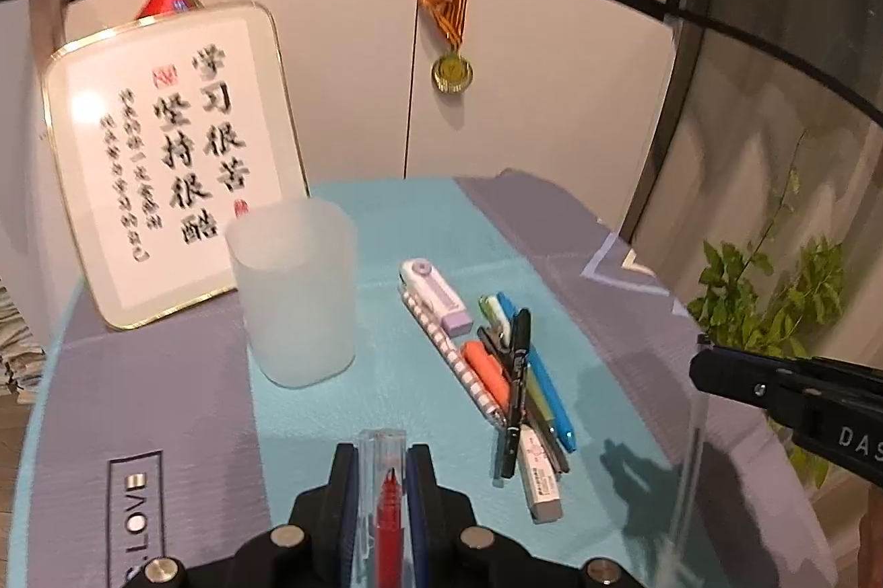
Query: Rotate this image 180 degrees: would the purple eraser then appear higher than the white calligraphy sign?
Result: yes
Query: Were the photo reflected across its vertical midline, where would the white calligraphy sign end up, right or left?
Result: right
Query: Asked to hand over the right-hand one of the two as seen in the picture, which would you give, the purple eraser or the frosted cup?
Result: the purple eraser
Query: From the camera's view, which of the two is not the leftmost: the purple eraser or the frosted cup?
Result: the purple eraser
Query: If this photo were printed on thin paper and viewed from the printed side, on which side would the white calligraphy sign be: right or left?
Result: left
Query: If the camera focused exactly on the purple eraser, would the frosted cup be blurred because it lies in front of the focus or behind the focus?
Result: in front of the focus
